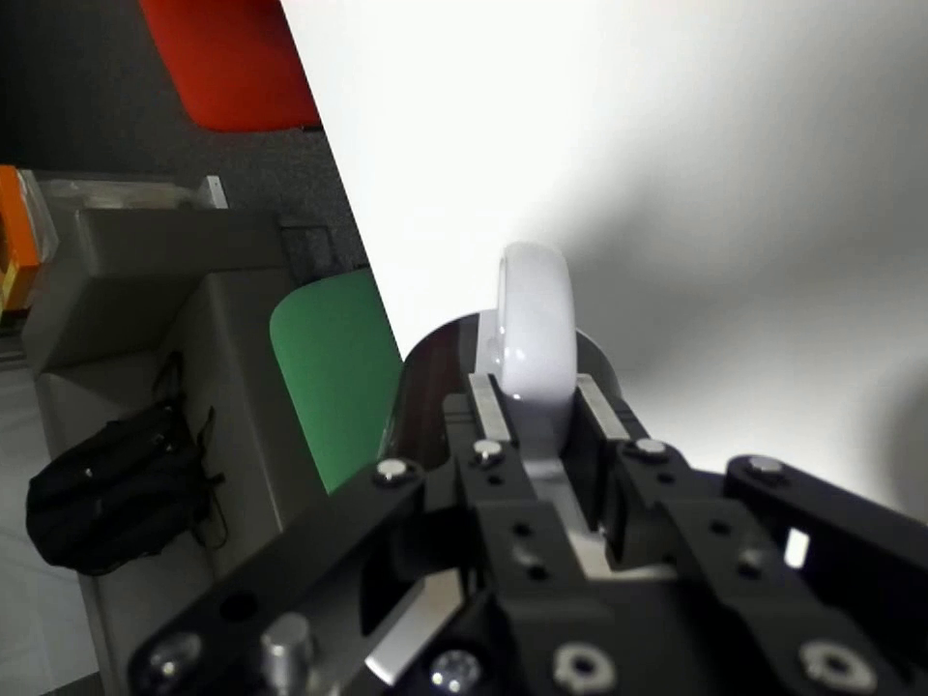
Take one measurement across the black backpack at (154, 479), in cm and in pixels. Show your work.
Real span ≈ 49.7 cm
Edges: (58, 565), (210, 431)
Span in pixels = √((210 − 58)² + (565 − 431)²) = 203 px
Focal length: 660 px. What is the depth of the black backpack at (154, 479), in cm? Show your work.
Distance from the camera = focal length × real span / span in pixels = 660 × 49.7 / 203 = 161.6 cm
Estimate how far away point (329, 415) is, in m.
0.621
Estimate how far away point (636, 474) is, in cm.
12.2
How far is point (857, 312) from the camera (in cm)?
30.2
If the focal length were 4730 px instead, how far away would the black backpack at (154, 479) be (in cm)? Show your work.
Distance from the camera = focal length × real span / span in pixels = 4730 × 49.7 / 203 = 1158.0 cm
